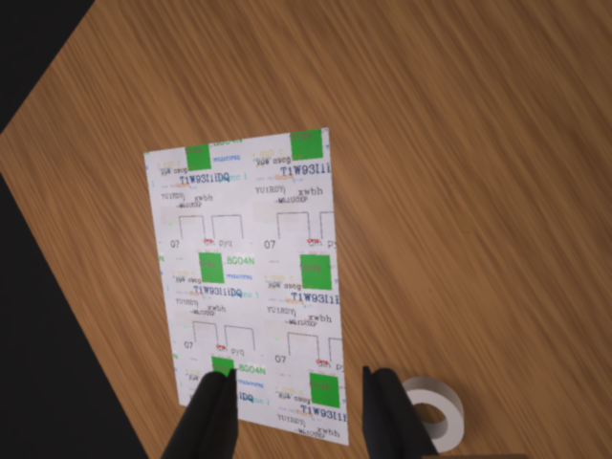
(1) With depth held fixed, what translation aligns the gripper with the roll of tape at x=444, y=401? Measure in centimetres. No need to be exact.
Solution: Right 11 cm; down 10 cm
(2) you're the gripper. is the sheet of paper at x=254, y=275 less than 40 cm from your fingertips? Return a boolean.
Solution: True
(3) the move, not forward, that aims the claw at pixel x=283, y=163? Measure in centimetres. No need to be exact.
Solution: Left 1 cm; up 9 cm
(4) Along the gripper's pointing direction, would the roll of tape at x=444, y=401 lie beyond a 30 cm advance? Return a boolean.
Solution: False
